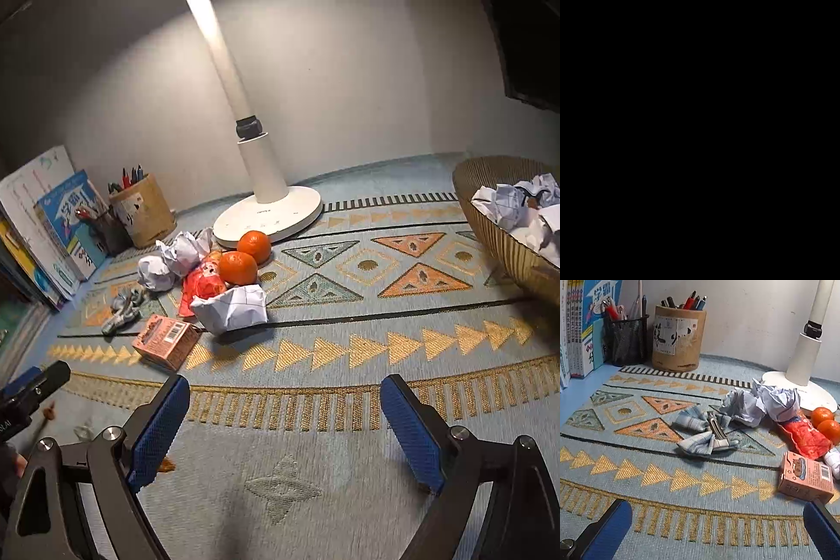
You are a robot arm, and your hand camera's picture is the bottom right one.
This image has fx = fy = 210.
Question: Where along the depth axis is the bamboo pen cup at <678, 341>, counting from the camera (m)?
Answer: About 0.347 m from the camera.

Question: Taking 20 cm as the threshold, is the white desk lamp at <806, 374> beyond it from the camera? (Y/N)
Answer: Y

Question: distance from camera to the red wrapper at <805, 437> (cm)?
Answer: Roughly 22.5 cm from the viewpoint.

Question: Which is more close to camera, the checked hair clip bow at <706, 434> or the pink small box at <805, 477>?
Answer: That would be the pink small box.

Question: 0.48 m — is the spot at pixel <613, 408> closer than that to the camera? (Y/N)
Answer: Y

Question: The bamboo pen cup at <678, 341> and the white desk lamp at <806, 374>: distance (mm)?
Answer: My estimate is 250 mm.

